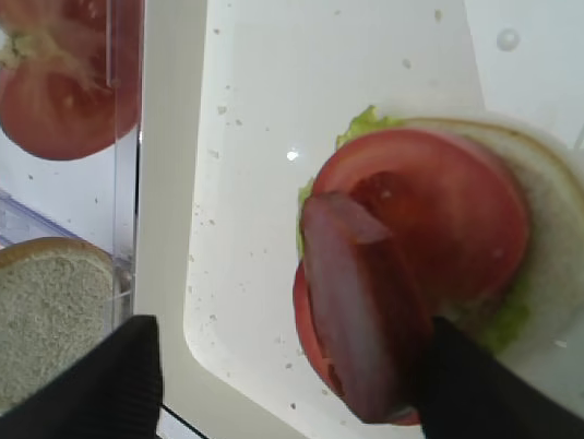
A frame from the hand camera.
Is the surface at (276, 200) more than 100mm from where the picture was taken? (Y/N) Y
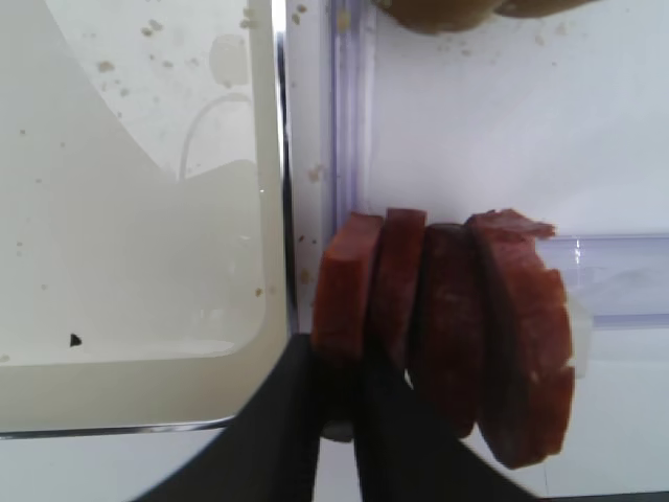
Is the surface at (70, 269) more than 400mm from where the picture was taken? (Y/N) N
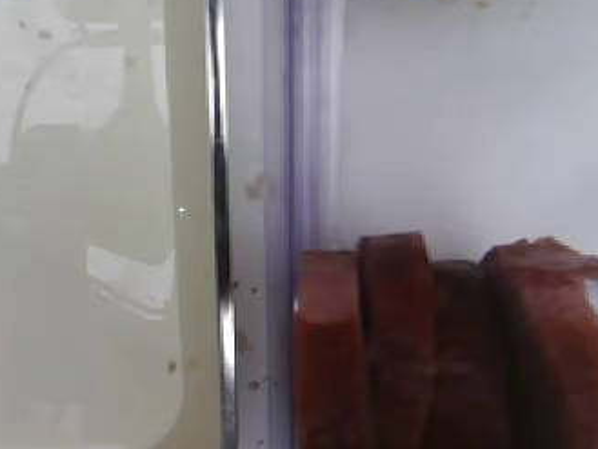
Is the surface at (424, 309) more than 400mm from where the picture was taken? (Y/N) N
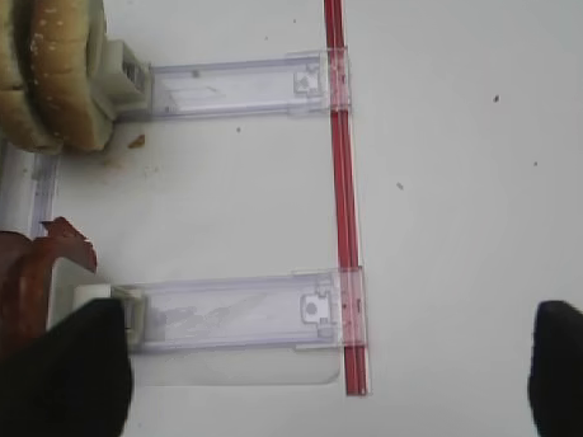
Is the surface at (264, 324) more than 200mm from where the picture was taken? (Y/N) Y
